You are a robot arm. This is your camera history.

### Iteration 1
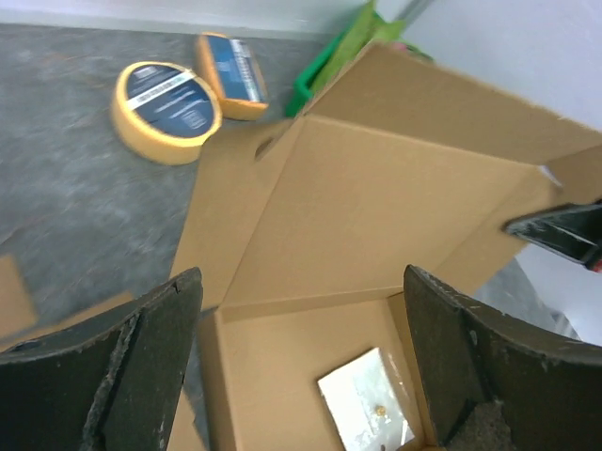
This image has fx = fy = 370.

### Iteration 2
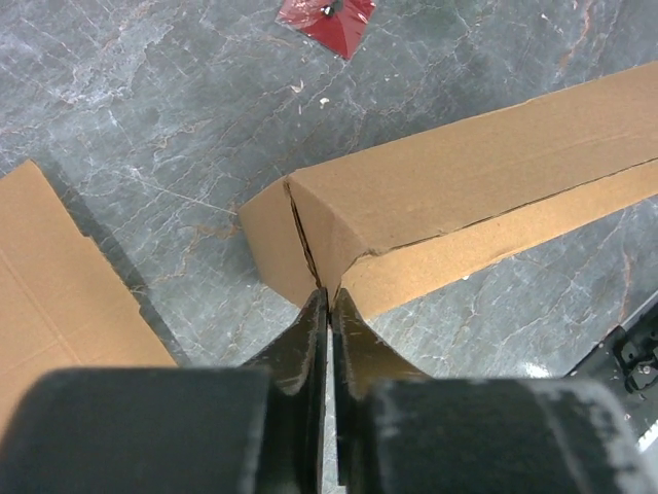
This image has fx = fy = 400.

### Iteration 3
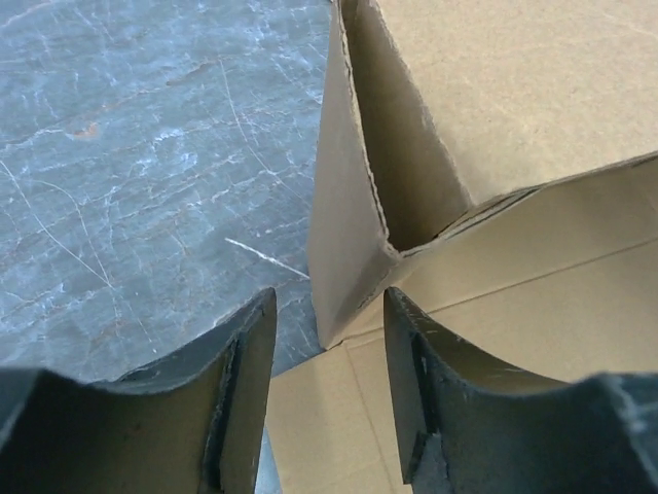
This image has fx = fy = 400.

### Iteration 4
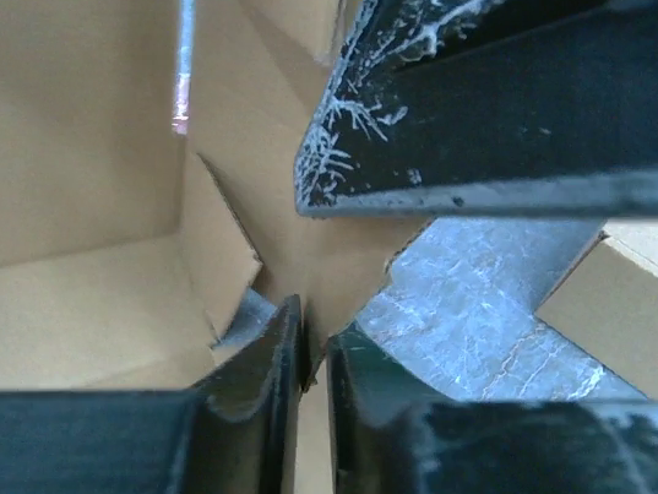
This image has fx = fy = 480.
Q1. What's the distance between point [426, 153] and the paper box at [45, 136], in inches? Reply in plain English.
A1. Around 6.5 inches, point to point.

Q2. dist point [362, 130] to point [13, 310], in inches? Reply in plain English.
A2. 7.6 inches

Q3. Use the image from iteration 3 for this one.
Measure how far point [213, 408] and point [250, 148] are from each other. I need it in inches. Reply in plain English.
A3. The distance is about 9.5 inches.

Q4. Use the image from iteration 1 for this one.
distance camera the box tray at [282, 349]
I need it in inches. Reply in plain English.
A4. 15.3 inches or so.

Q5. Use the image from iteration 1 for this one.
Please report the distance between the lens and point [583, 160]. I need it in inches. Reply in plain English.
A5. That's 12.5 inches.

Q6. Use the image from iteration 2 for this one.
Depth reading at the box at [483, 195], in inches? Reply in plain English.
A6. About 6.3 inches from the camera.

